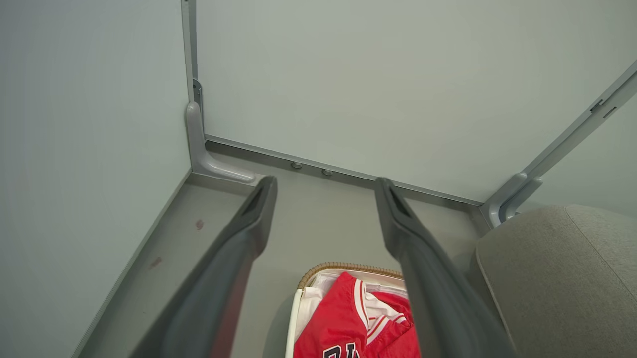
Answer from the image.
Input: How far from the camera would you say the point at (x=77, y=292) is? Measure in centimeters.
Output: Roughly 29.1 cm.
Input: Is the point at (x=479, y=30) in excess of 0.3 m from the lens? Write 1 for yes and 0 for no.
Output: 1
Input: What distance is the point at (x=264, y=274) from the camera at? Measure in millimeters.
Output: Roughly 536 mm.
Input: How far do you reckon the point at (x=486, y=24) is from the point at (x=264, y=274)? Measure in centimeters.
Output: Roughly 70.0 cm.
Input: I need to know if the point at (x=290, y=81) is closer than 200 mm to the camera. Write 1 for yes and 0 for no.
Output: 0
